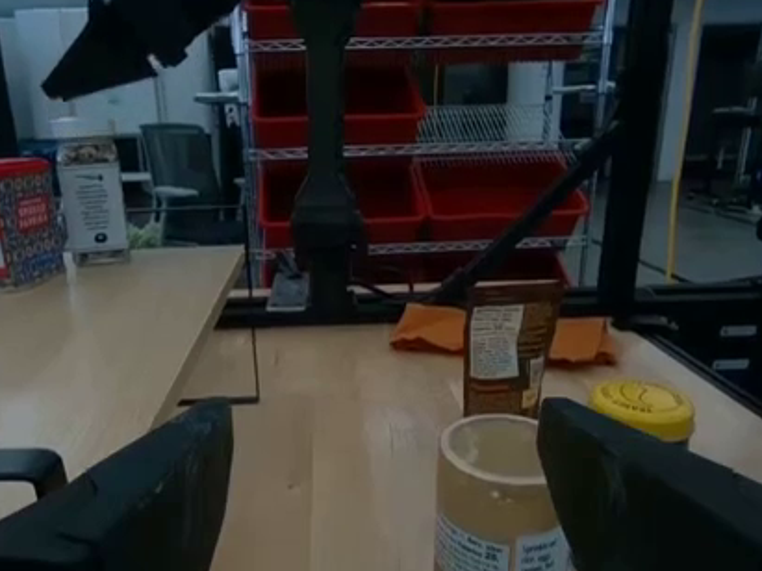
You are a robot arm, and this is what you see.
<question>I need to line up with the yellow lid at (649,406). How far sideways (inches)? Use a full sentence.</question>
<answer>I need to move sideways to line up with the yellow lid at (649,406), and the move is 5.7 in to the right.</answer>
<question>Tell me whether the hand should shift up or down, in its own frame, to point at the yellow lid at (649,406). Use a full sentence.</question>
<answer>For pointing at the yellow lid at (649,406), the required vertical shift in the tool frame is down.</answer>
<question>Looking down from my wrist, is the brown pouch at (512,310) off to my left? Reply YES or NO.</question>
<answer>NO</answer>
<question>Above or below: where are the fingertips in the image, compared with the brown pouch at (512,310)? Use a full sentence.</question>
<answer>The fingertips appear below the brown pouch at (512,310) in the image.</answer>
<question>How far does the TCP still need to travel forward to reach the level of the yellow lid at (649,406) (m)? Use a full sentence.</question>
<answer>Depth-wise, along the approach, the yellow lid at (649,406) lies in front of the fingers by 0.168 m.</answer>
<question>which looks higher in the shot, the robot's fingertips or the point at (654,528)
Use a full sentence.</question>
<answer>The robot's fingertips are higher in the shot.</answer>
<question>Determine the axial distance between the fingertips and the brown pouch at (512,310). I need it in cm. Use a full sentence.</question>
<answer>Looking down the gripper's axis, the fingertips are behind the brown pouch at (512,310) by 34.1 cm.</answer>
